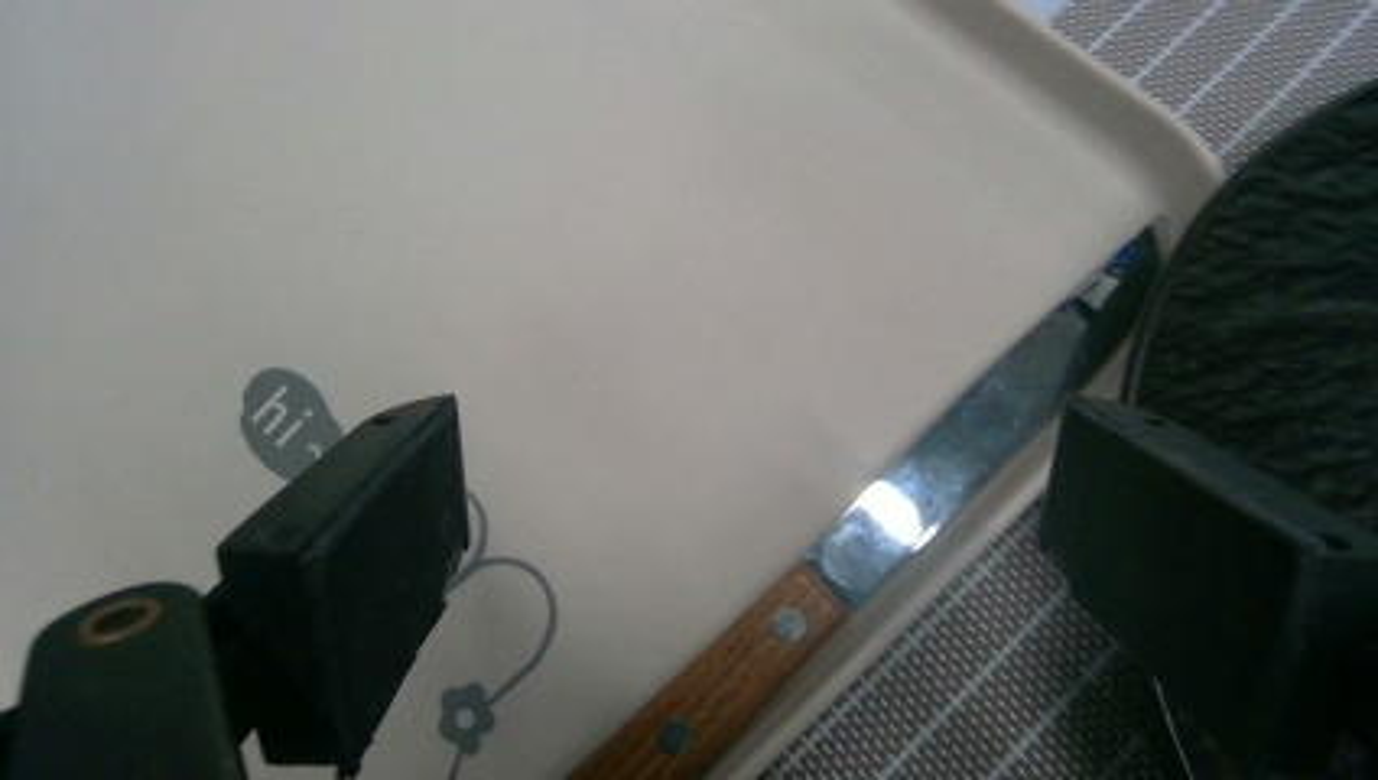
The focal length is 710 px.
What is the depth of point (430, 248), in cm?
16.7
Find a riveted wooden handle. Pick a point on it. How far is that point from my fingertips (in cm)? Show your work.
Where the fingertips would meet: pixel (743, 430), depth ≈ 11.2 cm
Riveted wooden handle: pixel (671, 739), depth ≈ 12.3 cm
Ahead = object depth − fingertip depth = 12.3 − 11.2 = 1.1 cm
Right of the fingertips ≈ -1.2 cm
Down from the fingertips ≈ 5.5 cm
Total distance = √(ahead² + right² + down²) = √(1.1² + (-1.2)² + 5.5²) = 5.7 cm
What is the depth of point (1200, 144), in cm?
14.4
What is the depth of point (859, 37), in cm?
17.3
